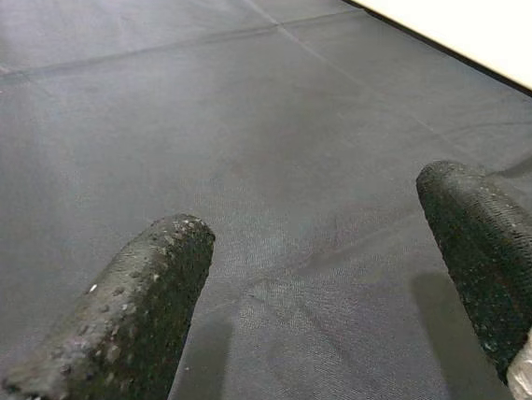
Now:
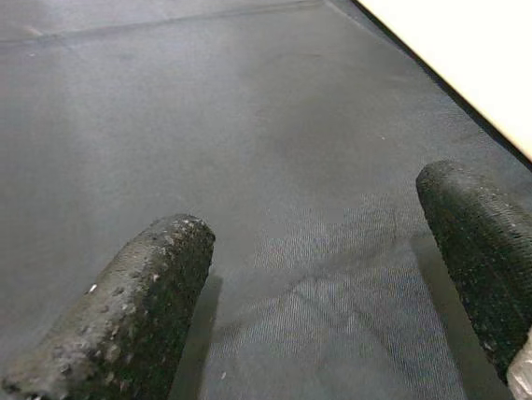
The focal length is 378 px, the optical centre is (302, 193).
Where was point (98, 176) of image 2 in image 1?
[70, 203]
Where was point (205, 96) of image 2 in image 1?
[169, 123]
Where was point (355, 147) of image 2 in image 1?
[305, 163]
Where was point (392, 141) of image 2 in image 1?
[339, 156]
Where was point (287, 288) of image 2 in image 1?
[245, 291]
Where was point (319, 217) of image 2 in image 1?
[273, 227]
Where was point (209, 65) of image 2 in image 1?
[171, 94]
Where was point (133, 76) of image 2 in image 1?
[100, 107]
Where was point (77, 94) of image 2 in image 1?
[46, 128]
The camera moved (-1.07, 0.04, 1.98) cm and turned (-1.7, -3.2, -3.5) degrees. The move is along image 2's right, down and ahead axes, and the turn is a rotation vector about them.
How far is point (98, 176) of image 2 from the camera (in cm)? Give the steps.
In image 1: (70, 203)
Lens distortion: small
Without the rotation = (70, 203) rotated by (1.7, 3.2, 3.5) degrees = (98, 179)
Shift in y = 179 - 176 = 3 px, too small to triangulate
Estimated depth ≈ 15.6 cm
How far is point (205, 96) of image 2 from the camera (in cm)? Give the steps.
In image 1: (169, 123)
Lens distortion: small
Without the rotation = (169, 123) rotated by (1.7, 3.2, 3.5) degrees = (196, 105)
Shift in x = 196 - 205 = -9 px, too small to triangulate
Estimated depth ≈ 20.0 cm
